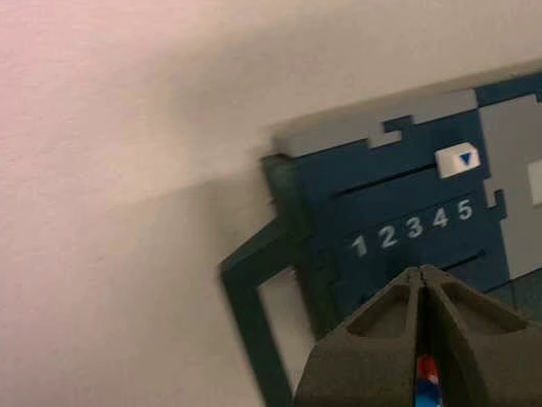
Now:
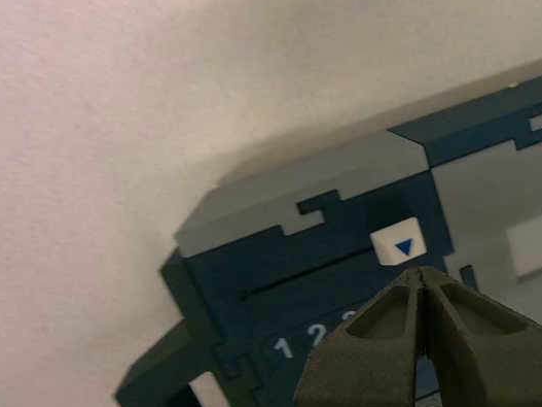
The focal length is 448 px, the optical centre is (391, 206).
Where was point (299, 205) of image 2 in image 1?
[384, 124]
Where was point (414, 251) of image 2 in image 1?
[472, 163]
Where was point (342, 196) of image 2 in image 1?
[415, 121]
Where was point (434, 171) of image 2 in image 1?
[481, 110]
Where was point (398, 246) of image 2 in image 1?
[462, 157]
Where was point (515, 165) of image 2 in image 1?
[535, 113]
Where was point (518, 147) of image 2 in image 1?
[538, 100]
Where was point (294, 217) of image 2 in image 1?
[379, 134]
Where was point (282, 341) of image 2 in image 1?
[360, 239]
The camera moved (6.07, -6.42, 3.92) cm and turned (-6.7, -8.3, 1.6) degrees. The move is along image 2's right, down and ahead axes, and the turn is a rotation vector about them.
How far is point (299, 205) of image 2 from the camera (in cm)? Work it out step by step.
Same point in image 1: (384, 124)
Lens distortion: small
With the camera's turn undone = (384, 124) rotated by (6.7, 8.3, -1.6) degrees = (447, 67)
Disparity in x = 447 - 299 = 148 px
Pixels from centre = 447 - 391 = 56 px
Depth = (focal length × move right - pixels from centre × move ahead) / disparity = (448 × 6.07 - 56 × 3.92) / 148 = (2719.36 - 219.52) / 148 = 2499.84 / 148 = 16.9 cm
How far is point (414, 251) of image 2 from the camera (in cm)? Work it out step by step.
Same point in image 1: (472, 163)
Lens distortion: small
With the camera's turn undone = (472, 163) rotated by (6.7, 8.3, -1.6) degrees = (542, 103)
Disparity in y = 103 - 251 = -148 px
Pixels from centre = 103 - 206 = -103 px
Depth = (focal length × move down - pixels from centre × move ahead) / disparity = (448 × (-6.42) - (-103) × 3.92) / (-148) = (-2876.16 - (-403.76)) / (-148) = -2472.4 / (-148) = 16.7 cm
